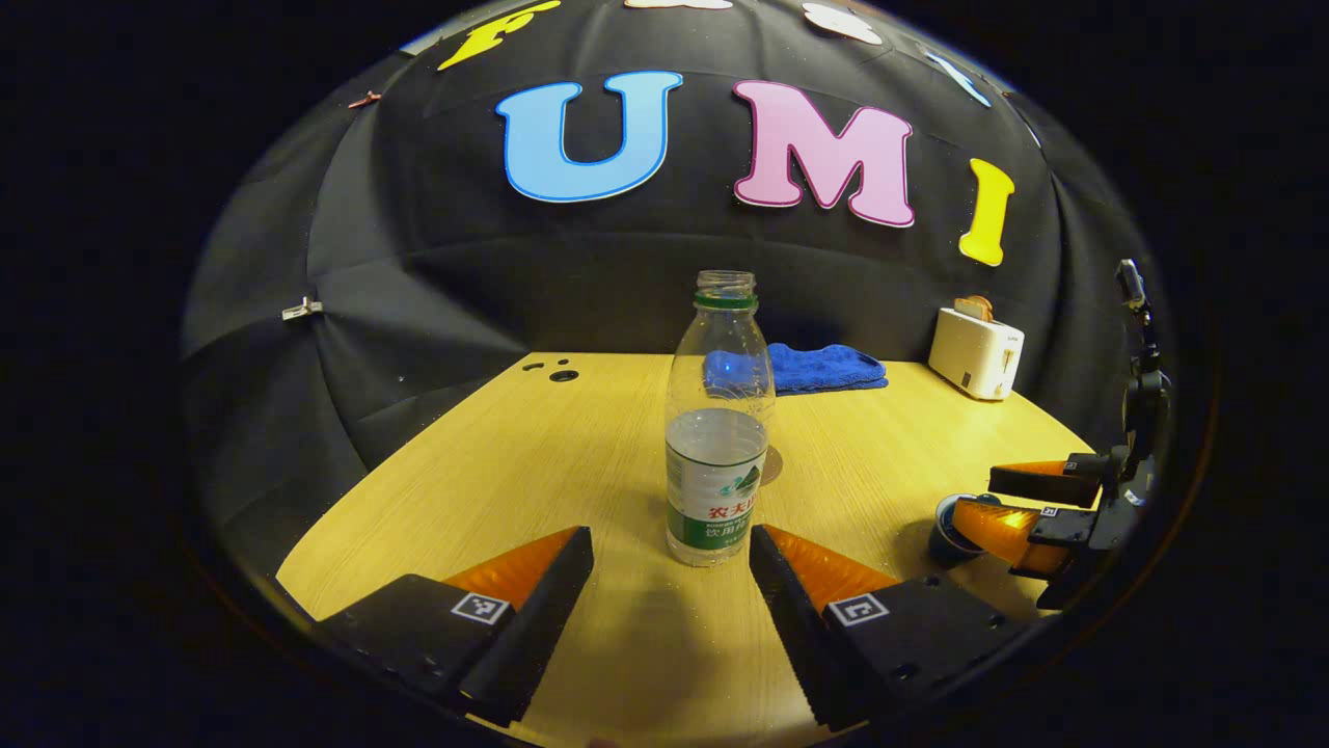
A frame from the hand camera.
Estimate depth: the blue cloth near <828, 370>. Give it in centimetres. 53.3 cm
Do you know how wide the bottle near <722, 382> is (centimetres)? 5.5 cm
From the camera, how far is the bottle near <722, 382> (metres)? 0.162 m
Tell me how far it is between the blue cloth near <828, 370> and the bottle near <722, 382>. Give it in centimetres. 45.2 cm
